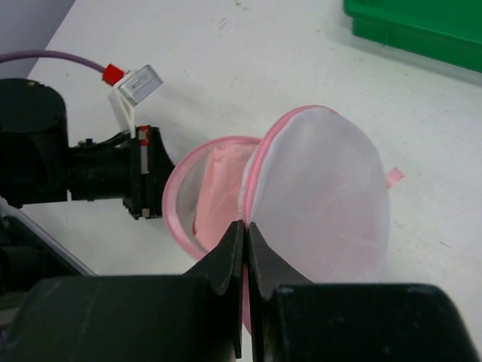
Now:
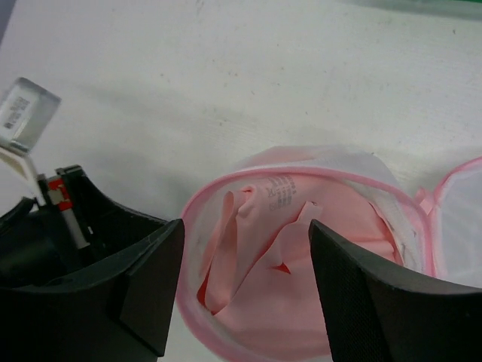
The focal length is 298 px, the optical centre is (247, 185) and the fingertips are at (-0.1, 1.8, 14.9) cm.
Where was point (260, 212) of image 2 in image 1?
[228, 160]
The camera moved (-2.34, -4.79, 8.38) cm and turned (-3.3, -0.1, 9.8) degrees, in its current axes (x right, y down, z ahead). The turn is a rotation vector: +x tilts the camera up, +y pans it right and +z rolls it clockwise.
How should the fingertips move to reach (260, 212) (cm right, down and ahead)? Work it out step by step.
Same point in image 1: (228, 160)
Lens distortion: small
With the camera's turn undone = (228, 160) rotated by (3.3, 0.1, -9.8) degrees = (223, 146)
Shift in y = 146 - 212 = -66 px
Pixels from centre = 146 - 185 = -39 px
Depth = (focal length · move down - pixels from centre · move ahead) / shift = (298 · (-4.79) - (-39) · 8.38) / (-66) = (-1427.42 - (-326.82)) / (-66) = -1100.6 / (-66) = 16.7 cm
Right of the camera = (x - centre x) · depth / focal length = (260 - 247) · 16.7 / 298 = 0.7 cm
Down from the camera = (y - centre y) · depth / focal length = (212 - 185) · 16.7 / 298 = 1.5 cm
From the fingertips = (right, down, depth) - fingertips = (0.7, 1.5, 16.7) - (-0.1, 1.8, 14.9) = (0.8, -0.3, 1.8) cm
Would the fingertips close on that exact spot? maybe
